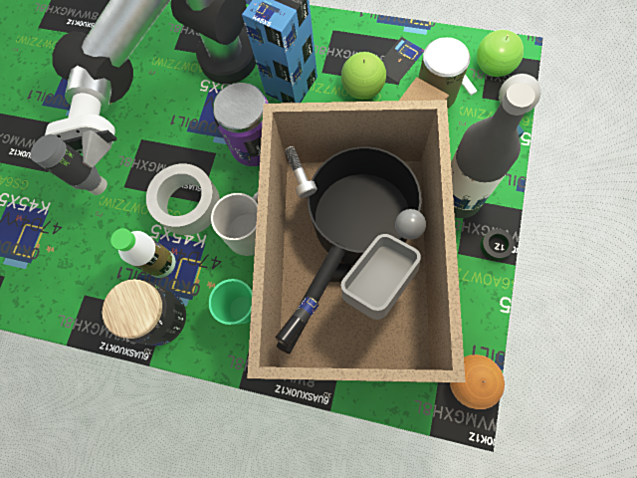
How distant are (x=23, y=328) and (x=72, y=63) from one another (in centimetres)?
43.9

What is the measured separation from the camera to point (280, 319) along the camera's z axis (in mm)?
755

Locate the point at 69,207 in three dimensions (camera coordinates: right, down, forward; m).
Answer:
(-0.444, -0.056, 0.847)

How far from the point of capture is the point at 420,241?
0.785m

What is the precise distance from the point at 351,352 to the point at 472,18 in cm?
171.9

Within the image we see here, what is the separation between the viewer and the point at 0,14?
3.226 ft

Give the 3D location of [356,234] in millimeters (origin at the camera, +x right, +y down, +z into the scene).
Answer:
(64, -7, 791)

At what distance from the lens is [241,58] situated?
0.872 m

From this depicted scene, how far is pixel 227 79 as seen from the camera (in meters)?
0.880

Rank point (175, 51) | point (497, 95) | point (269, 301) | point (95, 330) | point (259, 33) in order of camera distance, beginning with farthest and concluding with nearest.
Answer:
point (175, 51), point (497, 95), point (95, 330), point (259, 33), point (269, 301)

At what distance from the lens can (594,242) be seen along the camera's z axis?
65.09 inches

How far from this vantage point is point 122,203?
842mm

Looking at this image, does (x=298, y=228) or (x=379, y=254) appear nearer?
(x=379, y=254)

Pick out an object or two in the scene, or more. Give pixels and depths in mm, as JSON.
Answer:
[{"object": "mug", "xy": [237, 222], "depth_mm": 814}, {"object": "battery", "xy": [297, 321], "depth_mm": 619}, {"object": "bottle", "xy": [143, 252], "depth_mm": 697}]

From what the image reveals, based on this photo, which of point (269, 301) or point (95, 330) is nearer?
point (269, 301)

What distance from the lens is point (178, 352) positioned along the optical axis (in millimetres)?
762

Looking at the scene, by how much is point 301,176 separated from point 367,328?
25.9 cm

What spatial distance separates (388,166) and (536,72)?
353mm
